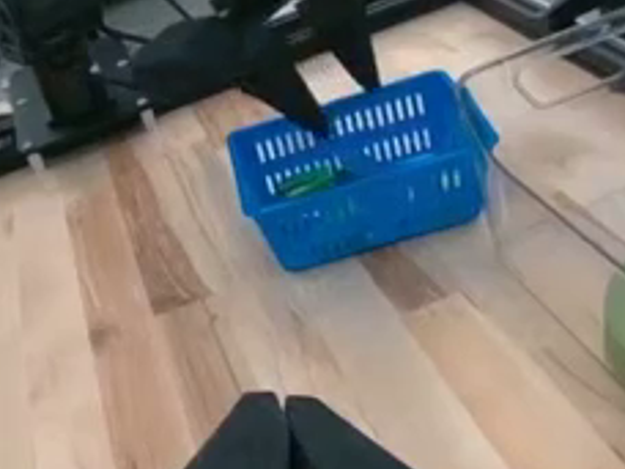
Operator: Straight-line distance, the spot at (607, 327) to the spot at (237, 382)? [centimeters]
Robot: 19.0 cm
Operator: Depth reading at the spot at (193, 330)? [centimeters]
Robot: 53.3 cm
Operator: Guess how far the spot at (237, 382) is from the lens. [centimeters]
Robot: 48.4 cm
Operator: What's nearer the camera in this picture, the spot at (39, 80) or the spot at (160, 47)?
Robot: the spot at (160, 47)
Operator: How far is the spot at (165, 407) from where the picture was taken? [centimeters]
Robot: 47.9 cm
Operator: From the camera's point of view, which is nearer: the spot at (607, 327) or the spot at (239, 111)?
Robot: the spot at (607, 327)
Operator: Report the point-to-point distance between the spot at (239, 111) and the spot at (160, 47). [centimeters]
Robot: 27.3 cm
